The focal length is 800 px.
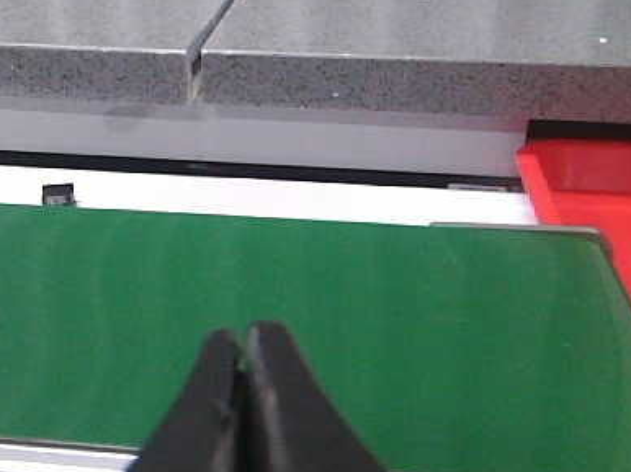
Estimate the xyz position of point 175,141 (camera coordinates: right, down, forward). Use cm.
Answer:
(-10.0, -6.8, 57.0)

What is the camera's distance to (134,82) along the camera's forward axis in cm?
52.8

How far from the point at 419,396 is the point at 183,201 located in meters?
0.29

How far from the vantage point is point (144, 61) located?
52.0 centimetres

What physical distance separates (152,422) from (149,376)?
0.02 meters

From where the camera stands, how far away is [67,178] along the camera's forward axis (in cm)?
56.0

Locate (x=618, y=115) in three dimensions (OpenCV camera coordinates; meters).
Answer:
(0.187, -0.076, 0.518)

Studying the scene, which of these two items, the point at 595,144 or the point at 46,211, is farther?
the point at 595,144

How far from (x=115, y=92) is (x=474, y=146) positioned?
24.7 centimetres

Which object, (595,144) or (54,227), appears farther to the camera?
(595,144)

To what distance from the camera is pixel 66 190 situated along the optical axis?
0.52 metres

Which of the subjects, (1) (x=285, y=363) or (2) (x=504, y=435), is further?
(2) (x=504, y=435)

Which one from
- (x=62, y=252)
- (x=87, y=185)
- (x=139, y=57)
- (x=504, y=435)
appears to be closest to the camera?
(x=504, y=435)

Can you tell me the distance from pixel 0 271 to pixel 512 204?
33.7 centimetres

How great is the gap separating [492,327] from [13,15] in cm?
44.4

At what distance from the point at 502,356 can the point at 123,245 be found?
0.17 meters

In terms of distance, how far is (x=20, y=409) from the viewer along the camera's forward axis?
0.882 ft

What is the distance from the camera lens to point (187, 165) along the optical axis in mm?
580

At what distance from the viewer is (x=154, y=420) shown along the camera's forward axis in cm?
26.8

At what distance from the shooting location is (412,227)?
37.9 cm

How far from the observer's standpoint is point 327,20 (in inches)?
23.01

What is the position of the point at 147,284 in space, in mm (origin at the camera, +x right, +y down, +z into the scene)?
(-70, 21, 332)

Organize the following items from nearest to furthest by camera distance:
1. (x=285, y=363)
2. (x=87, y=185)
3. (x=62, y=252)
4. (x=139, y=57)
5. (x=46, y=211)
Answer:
(x=285, y=363), (x=62, y=252), (x=46, y=211), (x=139, y=57), (x=87, y=185)
